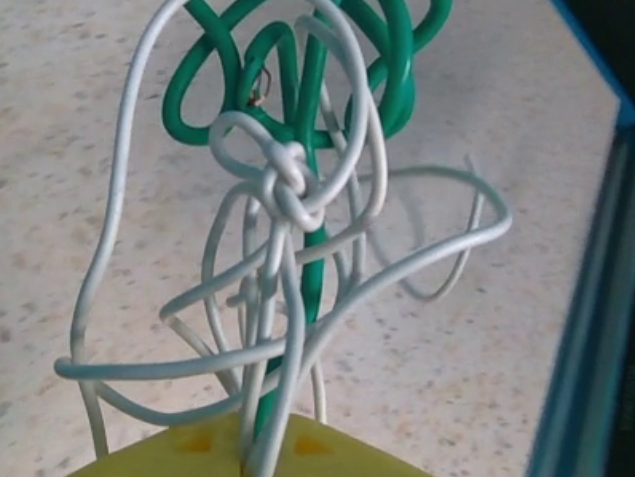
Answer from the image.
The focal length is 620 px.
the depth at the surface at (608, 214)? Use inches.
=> Roughly 17 in.
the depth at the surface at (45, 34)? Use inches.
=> Roughly 7 in.
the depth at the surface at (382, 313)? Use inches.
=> Roughly 10 in.
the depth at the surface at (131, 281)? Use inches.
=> Roughly 7 in.
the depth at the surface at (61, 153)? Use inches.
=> Roughly 7 in.
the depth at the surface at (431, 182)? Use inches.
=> Roughly 12 in.
